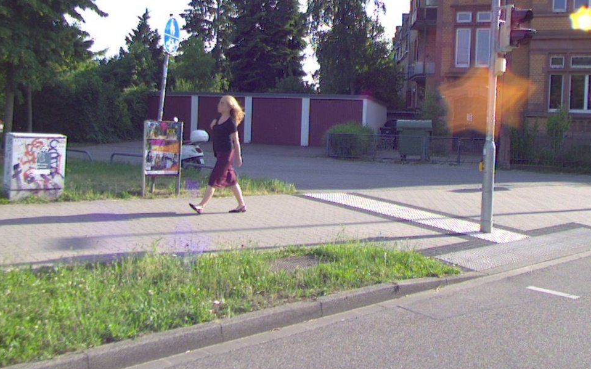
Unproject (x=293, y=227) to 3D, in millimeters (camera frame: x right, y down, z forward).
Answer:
(-39, 542, 8247)

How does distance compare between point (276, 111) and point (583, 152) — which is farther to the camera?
point (276, 111)

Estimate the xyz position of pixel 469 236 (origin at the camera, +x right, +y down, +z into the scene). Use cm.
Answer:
(236, 67, 851)

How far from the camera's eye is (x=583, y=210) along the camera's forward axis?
12113 millimetres

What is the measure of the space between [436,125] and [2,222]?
2001cm

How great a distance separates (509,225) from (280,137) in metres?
19.7

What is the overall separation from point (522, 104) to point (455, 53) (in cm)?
345

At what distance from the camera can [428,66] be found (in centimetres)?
4325

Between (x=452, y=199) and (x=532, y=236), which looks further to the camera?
(x=452, y=199)

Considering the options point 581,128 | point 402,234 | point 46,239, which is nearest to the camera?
point 46,239

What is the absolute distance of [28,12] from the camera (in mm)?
16989

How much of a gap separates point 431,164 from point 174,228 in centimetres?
1394

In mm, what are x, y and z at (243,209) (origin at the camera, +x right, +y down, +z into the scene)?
(-791, 361, 9187)

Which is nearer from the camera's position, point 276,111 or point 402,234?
point 402,234

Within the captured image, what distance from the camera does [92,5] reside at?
55.2 feet

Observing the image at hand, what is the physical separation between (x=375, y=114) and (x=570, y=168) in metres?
11.3

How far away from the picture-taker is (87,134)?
81.3 feet

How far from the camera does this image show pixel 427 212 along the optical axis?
1001cm

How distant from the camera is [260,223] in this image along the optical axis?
8.33 metres

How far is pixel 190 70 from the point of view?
3730cm

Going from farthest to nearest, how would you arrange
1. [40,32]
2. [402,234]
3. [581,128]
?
[581,128] → [40,32] → [402,234]

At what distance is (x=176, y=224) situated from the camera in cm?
789

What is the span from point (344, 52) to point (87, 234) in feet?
123
